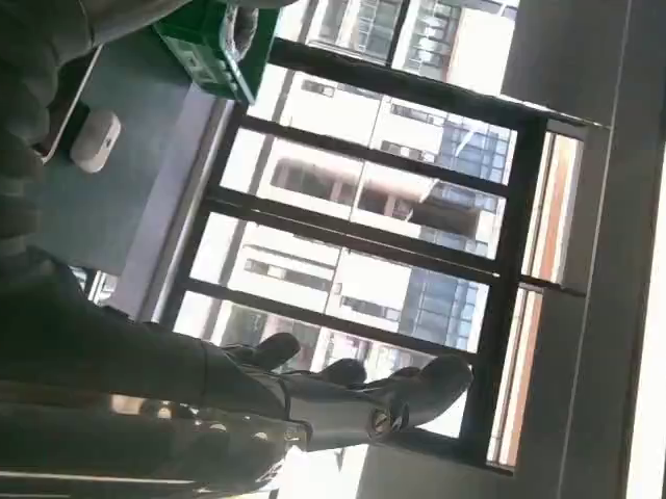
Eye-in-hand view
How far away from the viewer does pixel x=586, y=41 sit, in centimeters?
Looks like 283.4 cm.

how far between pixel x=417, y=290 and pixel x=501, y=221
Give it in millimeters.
It comes to 687 mm.

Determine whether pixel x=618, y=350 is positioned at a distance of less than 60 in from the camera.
No.

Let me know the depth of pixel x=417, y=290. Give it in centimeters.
279.5 cm or so.

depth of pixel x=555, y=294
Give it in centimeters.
The camera is 259.9 cm from pixel x=555, y=294.

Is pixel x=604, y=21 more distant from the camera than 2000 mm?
Yes.

